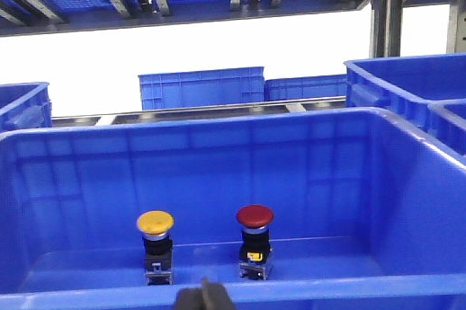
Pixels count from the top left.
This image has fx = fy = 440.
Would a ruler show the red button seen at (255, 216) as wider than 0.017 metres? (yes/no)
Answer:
yes
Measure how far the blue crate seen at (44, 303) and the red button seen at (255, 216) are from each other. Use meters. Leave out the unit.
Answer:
0.286
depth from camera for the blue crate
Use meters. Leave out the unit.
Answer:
0.215
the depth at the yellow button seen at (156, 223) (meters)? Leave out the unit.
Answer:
0.465
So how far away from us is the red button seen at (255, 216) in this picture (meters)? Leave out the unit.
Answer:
0.464
